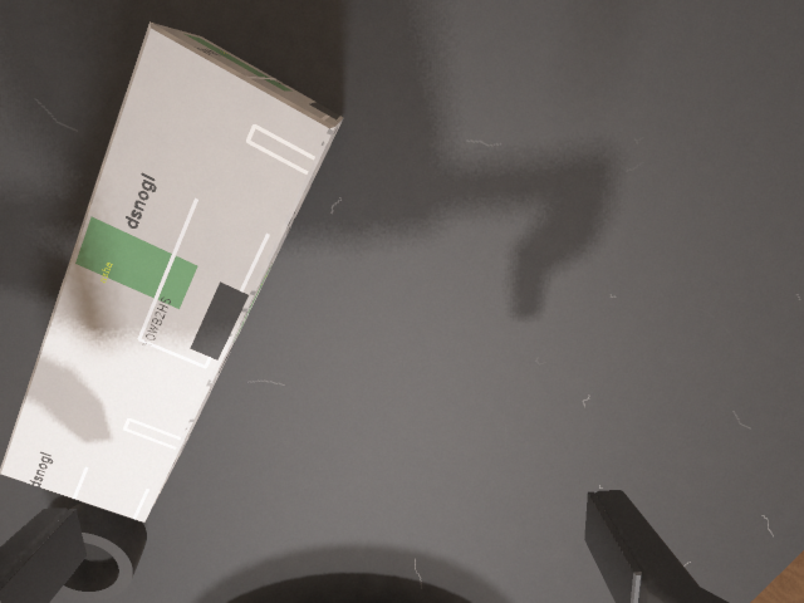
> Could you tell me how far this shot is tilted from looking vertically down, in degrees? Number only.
23
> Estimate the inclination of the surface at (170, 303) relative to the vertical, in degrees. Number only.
90
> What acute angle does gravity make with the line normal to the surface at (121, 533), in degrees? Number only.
86
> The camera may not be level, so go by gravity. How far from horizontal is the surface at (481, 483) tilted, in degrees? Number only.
0
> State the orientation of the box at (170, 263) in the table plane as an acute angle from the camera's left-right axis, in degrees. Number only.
61
